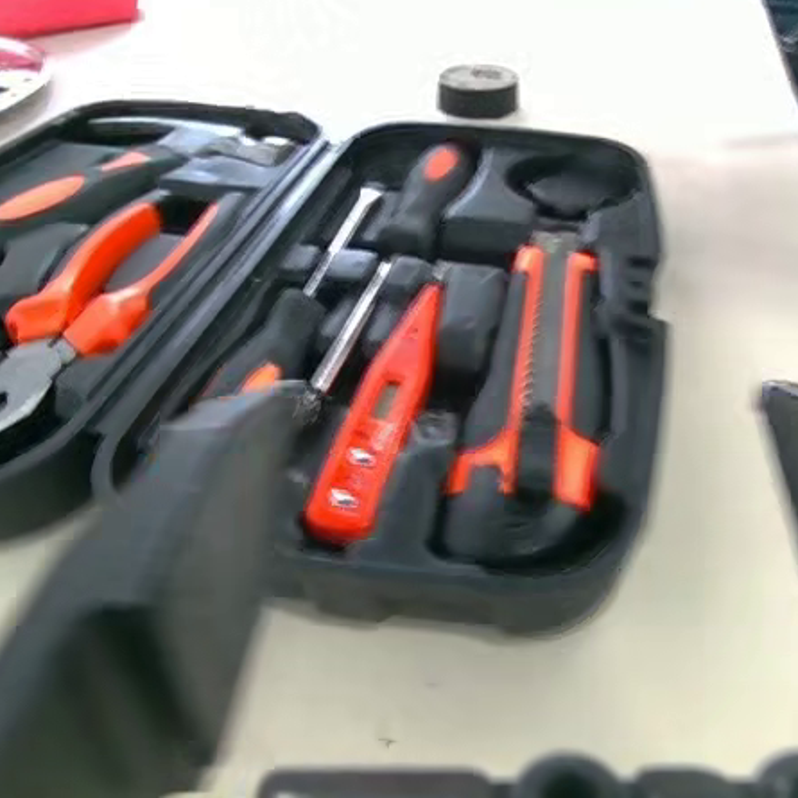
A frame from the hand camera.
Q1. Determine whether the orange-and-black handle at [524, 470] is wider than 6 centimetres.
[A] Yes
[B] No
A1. [B]

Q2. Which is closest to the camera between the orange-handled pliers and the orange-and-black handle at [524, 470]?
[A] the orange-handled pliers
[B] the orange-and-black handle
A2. [B]

